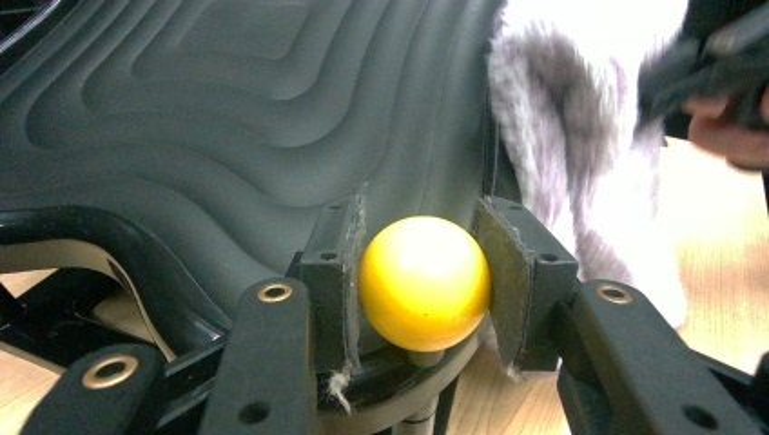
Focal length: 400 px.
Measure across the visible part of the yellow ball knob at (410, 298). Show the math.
True size ~ 3.1 cm
Edge pixels: (377, 332), (472, 237)
Apparent size = sqrt((472 - 377)**2 + (332 - 237)**2) = 134 px
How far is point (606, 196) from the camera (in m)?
0.135
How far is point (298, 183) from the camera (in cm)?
15.8
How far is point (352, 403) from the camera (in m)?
0.088
